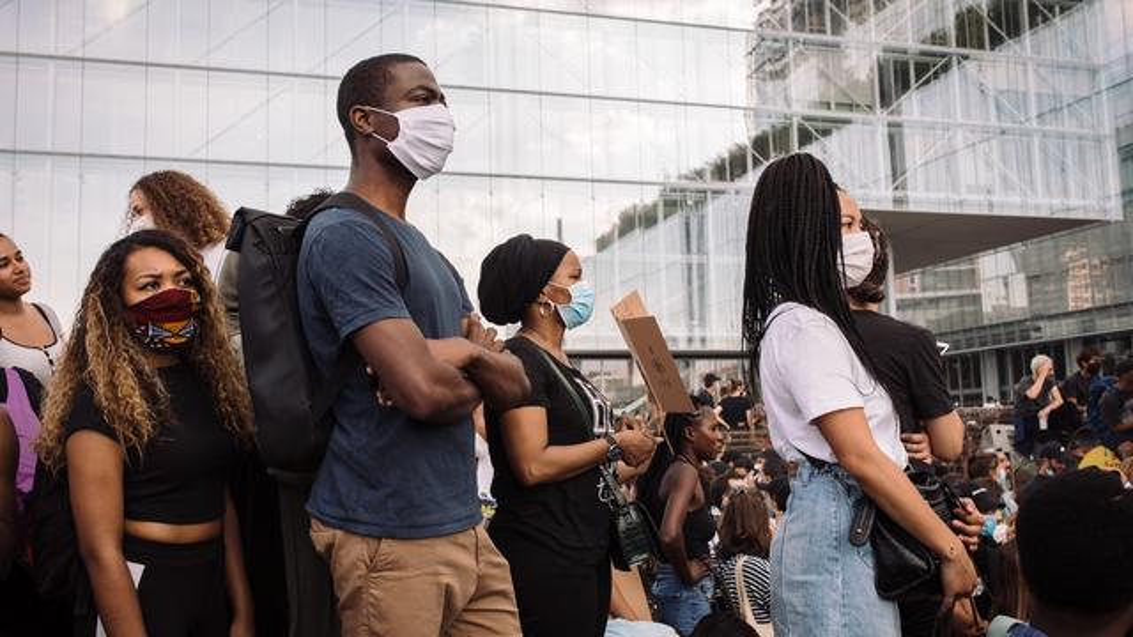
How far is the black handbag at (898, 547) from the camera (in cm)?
250.2
